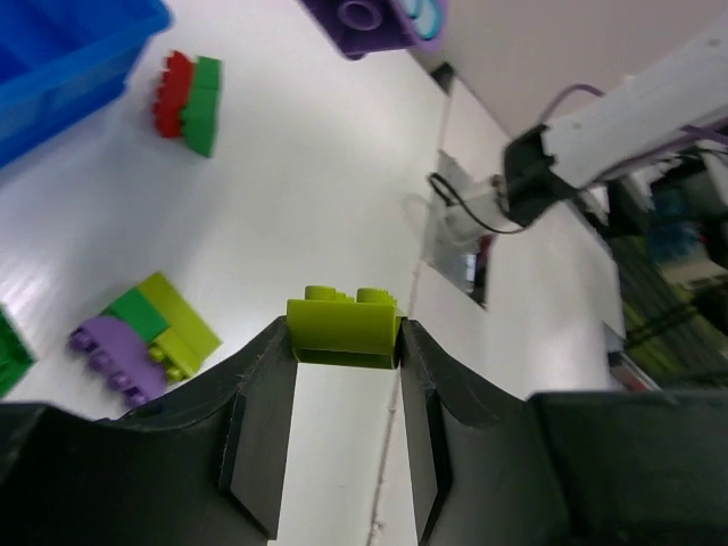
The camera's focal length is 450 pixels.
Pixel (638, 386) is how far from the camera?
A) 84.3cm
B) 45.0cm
A) 84.3cm
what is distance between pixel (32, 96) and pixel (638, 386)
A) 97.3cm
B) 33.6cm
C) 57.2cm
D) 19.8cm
A) 97.3cm
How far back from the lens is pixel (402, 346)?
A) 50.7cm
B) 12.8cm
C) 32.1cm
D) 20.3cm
B) 12.8cm
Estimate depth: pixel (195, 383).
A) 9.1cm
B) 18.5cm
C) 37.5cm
A) 9.1cm
